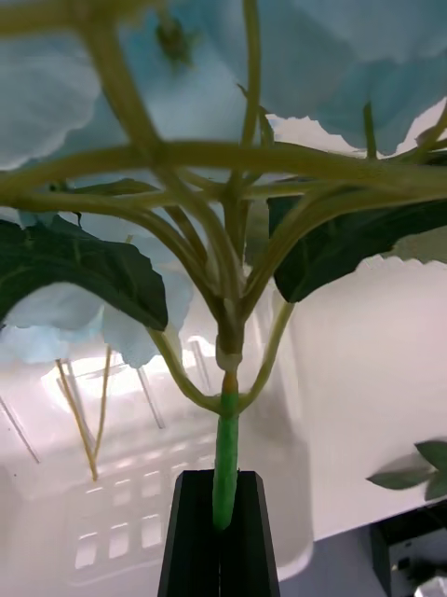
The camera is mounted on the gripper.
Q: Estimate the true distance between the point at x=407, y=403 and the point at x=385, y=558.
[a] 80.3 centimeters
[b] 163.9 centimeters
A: b
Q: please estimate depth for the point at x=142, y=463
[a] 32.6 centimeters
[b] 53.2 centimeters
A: a
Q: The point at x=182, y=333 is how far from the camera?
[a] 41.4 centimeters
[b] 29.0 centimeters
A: b
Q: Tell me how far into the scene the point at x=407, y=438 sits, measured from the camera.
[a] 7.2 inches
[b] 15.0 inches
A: b
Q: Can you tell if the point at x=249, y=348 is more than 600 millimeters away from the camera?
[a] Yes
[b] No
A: b
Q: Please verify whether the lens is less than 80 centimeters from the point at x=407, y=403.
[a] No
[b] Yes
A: b
